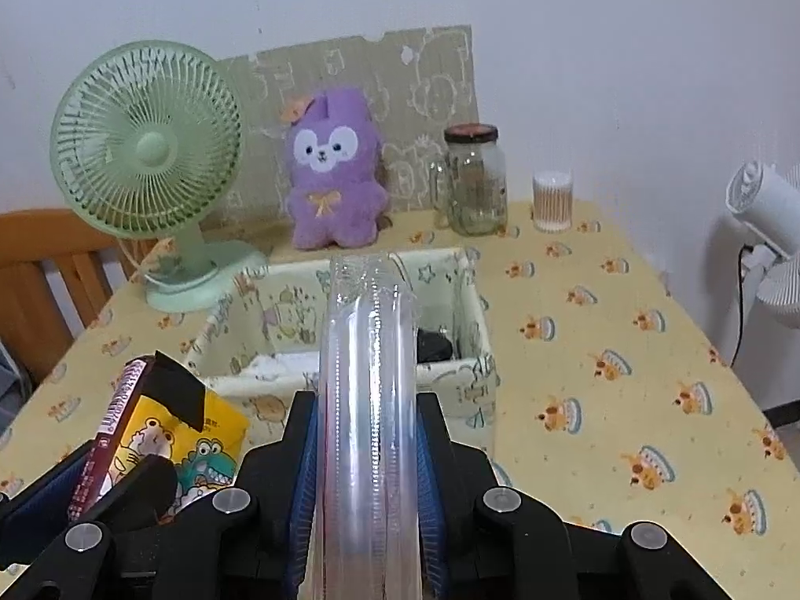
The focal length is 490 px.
In image coordinates where y increases downward, which object has the bigger y value: the purple plush or the cartoon packet @ (160, 411)?
Answer: The cartoon packet
To move the cartoon packet @ (160, 411) toward the frame edge it is already nearest, should the wrist yaw right or left?
Answer: Right
If a gradient fades the image to black at its top edge, which of the purple plush or the cartoon packet @ (160, 411) would be dimmed more?
Answer: The purple plush
To bring the camera into contact with one of the cartoon packet @ (160, 411) or the purple plush, which needs less travel?
Answer: The cartoon packet
Is the claim 'the cartoon packet @ (160, 411) is not on the left side of the photo' correct?
Answer: No
